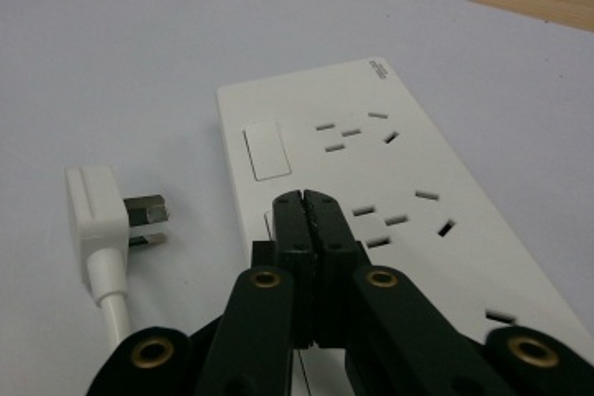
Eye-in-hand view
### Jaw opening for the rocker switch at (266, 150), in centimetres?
1.3 cm wide.

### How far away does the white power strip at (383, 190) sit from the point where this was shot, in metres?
The depth is 0.126 m.

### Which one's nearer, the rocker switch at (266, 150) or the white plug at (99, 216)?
The white plug is closest.

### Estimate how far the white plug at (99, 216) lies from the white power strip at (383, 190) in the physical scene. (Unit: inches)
Straight line: 3.8 in.

